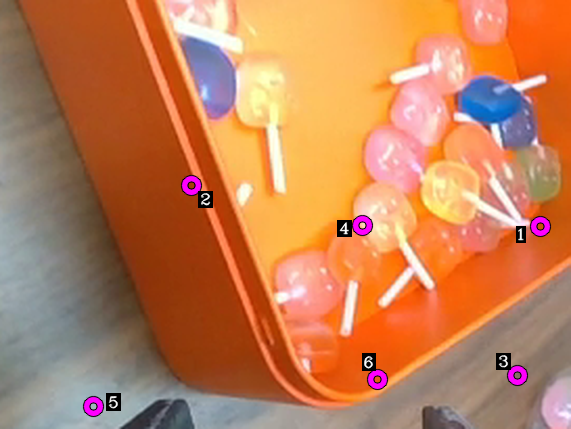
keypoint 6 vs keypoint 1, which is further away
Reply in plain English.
Between keypoint 6 and keypoint 1, the greater distance from the camera belongs to keypoint 1.
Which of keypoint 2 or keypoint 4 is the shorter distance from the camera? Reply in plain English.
Looking at keypoint 2 and keypoint 4, the camera sits closer to keypoint 2.
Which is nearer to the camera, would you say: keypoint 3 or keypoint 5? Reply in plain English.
Of the two, keypoint 3 and keypoint 5, the one nearest the camera is keypoint 5.
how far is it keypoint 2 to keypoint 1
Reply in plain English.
The 3D distance between keypoint 2 and keypoint 1 comes to 0.166 m.
